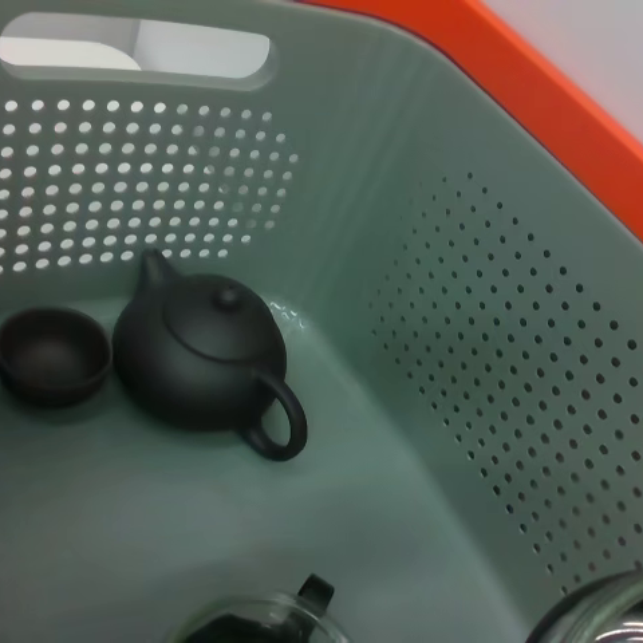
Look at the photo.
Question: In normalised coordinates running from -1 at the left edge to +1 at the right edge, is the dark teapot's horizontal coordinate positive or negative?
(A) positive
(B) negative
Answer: (B)

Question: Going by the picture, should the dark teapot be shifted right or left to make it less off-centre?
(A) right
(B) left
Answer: (A)

